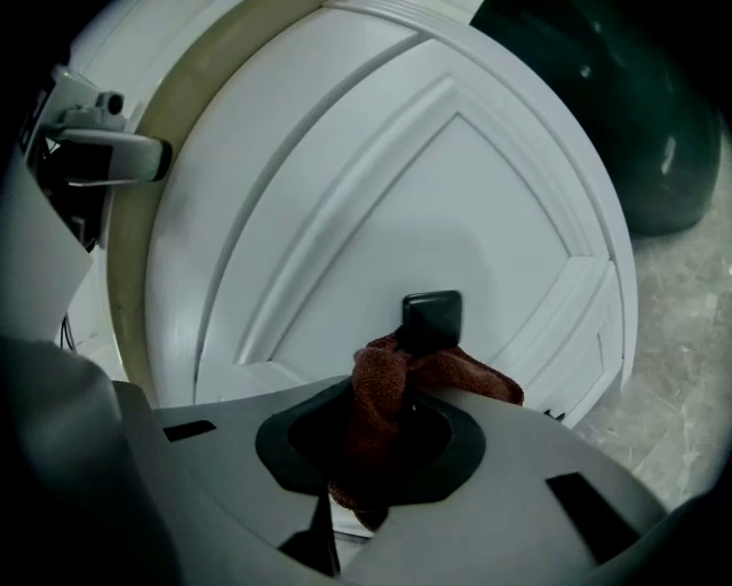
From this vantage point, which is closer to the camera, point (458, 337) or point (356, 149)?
point (356, 149)

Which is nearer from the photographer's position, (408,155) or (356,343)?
(408,155)

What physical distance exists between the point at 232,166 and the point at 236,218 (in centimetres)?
3.1

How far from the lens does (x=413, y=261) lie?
85 millimetres

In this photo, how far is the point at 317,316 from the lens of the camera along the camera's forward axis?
0.303 ft

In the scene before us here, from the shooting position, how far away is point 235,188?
7.3 centimetres

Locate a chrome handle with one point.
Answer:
[103, 152]

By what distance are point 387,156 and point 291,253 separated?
0.07 m

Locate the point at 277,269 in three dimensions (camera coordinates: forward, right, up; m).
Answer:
(0.080, -0.047, 0.011)

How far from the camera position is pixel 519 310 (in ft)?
0.30

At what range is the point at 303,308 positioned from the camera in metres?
0.09

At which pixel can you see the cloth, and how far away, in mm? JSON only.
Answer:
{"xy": [384, 395], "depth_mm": 82}

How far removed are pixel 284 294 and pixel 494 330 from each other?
4.95 inches

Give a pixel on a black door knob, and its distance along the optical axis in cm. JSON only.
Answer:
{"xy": [432, 311], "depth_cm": 7.6}

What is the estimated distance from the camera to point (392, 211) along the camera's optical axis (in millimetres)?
79

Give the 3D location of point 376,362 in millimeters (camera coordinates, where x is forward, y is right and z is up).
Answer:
(89, 3, -38)

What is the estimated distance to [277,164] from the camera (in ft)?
0.24

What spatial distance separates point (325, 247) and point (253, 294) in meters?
0.05

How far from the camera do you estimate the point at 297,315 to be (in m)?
0.09
